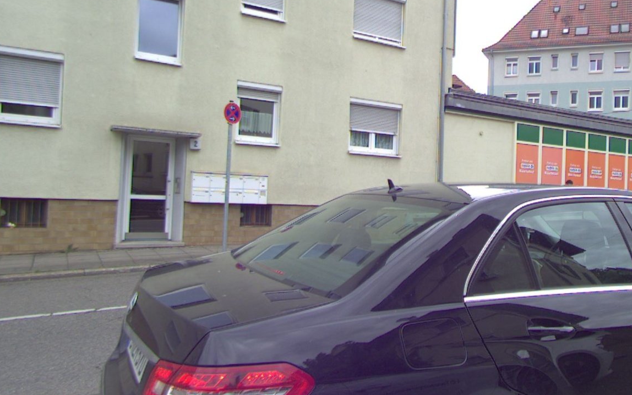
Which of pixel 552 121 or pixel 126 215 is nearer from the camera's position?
pixel 126 215

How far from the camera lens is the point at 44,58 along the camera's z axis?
1137cm

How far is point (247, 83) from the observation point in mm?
13009

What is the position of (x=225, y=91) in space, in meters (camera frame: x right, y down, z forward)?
(-2.01, -2.34, 12.73)

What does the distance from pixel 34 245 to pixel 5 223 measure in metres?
0.63

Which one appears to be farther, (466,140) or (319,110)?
(466,140)

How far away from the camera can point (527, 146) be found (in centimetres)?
1681

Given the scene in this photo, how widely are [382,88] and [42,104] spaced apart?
7.80 m

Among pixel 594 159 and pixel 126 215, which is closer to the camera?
pixel 126 215

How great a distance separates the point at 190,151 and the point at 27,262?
383cm

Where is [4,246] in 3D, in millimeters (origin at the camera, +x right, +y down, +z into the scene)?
(-5748, 866, 11129)

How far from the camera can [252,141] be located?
13.0 m

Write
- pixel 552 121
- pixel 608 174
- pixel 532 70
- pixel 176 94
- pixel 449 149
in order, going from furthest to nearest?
pixel 532 70
pixel 608 174
pixel 552 121
pixel 449 149
pixel 176 94

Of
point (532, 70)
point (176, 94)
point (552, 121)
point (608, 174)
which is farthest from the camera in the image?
point (532, 70)

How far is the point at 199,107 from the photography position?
1250 cm

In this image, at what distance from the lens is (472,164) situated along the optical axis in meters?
16.0

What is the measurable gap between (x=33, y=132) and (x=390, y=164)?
8163 millimetres

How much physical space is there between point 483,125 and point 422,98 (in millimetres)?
2462

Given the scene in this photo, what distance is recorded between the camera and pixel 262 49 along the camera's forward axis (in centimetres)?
1306

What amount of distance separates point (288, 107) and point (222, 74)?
5.57 ft

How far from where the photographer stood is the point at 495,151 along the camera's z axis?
1631 centimetres

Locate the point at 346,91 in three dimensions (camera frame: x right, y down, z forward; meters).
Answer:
(0.81, -2.65, 14.01)

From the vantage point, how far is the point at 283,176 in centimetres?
1339
